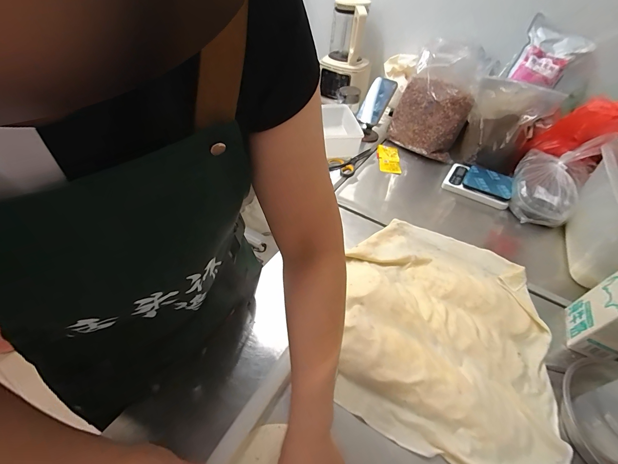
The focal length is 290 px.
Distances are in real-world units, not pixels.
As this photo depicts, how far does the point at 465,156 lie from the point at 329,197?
788mm

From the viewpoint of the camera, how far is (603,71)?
98.2cm

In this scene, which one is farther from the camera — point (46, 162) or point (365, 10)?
point (365, 10)

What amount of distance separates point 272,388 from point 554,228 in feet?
2.642

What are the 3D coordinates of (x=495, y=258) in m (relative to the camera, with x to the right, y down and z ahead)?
(0.422, 0.059, 0.658)

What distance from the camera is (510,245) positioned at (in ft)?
2.551

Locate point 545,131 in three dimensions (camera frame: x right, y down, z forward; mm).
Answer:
(752, -320, 925)

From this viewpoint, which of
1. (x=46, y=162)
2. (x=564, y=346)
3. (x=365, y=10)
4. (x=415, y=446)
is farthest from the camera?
(x=365, y=10)

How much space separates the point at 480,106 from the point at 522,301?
1.953 feet

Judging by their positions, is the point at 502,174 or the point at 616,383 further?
the point at 502,174

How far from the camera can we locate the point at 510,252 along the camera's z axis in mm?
770

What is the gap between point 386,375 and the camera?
450mm

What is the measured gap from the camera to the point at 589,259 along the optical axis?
610 millimetres

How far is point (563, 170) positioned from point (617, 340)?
48.4 centimetres

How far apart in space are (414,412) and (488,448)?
0.102 m

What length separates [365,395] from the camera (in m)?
0.445

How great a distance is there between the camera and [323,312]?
1.046 feet

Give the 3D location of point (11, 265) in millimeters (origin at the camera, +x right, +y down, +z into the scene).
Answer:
(-203, 23, 198)

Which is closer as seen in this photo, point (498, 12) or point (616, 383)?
point (616, 383)

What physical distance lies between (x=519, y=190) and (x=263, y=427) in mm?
810

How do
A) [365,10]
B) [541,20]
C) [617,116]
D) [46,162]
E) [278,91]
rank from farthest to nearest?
[365,10] → [541,20] → [617,116] → [278,91] → [46,162]

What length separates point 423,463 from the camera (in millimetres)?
399

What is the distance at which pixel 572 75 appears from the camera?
931mm
